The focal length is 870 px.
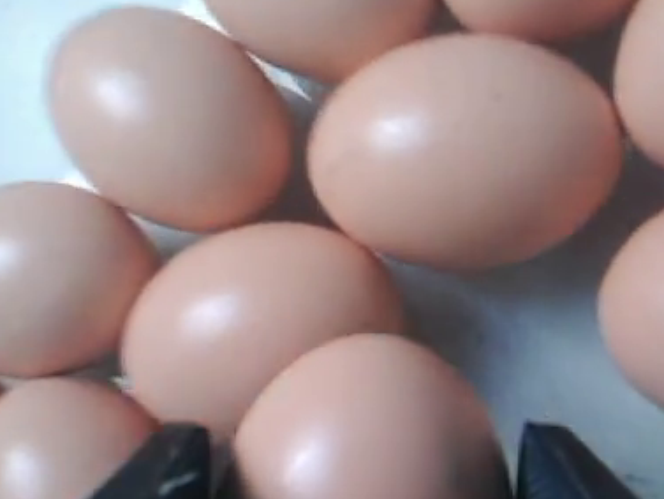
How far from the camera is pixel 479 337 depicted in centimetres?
18.4

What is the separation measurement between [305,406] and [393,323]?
57 mm

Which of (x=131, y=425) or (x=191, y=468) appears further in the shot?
(x=131, y=425)

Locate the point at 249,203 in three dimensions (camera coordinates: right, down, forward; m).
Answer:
(-0.016, -0.009, 0.173)

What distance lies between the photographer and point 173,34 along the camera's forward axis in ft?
0.560

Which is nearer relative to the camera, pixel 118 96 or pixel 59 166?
pixel 118 96

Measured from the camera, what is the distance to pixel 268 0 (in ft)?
0.533

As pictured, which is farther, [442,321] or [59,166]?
[59,166]

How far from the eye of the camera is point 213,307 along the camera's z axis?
158 millimetres

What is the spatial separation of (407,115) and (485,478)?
0.066 m

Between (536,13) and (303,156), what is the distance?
6.7 cm

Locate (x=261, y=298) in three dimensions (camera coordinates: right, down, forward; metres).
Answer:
(-0.013, 0.009, 0.156)

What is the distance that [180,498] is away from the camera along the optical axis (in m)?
0.101

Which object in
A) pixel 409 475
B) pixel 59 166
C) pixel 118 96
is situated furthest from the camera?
pixel 59 166

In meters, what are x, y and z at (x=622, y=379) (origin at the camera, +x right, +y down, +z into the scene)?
(0.059, 0.026, 0.174)

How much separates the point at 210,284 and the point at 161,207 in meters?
0.023

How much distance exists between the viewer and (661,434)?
0.170 meters

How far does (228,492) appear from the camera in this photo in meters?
0.111

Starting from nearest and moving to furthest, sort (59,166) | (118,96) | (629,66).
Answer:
(629,66) → (118,96) → (59,166)

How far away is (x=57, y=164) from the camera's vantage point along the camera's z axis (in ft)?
0.751

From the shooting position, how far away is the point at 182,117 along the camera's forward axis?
166mm
